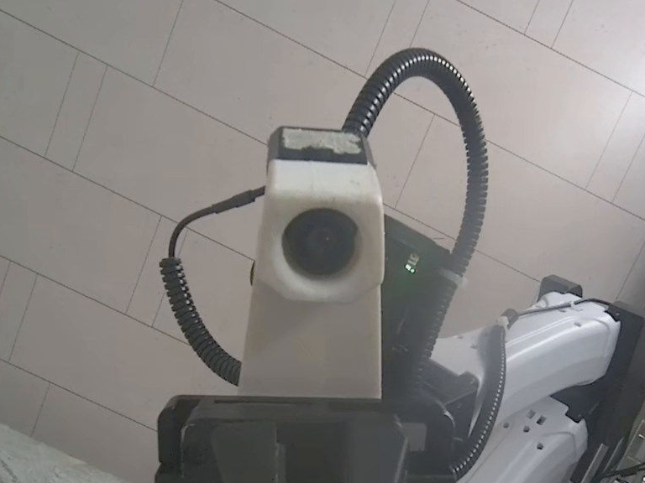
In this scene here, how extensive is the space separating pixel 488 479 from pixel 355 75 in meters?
0.465

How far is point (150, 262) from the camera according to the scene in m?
0.722

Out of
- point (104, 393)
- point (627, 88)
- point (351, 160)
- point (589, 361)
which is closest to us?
point (351, 160)

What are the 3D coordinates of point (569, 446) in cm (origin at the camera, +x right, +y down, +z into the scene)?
(19.6, 15.2, 41.4)

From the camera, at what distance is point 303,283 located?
0.179 metres

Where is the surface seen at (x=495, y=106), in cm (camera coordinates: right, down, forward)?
(20.6, -14.4, 69.4)

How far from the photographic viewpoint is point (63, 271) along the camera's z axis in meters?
0.728

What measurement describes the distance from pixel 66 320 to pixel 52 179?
0.163 meters

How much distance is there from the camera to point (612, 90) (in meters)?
0.685

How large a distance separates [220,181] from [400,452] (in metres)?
0.603

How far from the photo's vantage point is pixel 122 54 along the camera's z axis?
719 millimetres

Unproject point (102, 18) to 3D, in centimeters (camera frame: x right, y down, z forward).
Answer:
(-25.0, -23.1, 71.9)

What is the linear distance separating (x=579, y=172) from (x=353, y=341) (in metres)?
0.600

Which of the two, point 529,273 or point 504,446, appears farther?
point 529,273

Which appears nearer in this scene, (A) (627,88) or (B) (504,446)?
(B) (504,446)

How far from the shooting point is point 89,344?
0.728m

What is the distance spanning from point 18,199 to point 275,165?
655 millimetres

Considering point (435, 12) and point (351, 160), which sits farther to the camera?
point (435, 12)

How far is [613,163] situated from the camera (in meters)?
0.685

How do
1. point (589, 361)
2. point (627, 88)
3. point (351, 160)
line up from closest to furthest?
point (351, 160) → point (589, 361) → point (627, 88)

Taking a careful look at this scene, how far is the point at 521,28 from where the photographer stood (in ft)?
2.264

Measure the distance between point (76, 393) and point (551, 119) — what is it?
674 millimetres

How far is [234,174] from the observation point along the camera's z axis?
71.4 cm
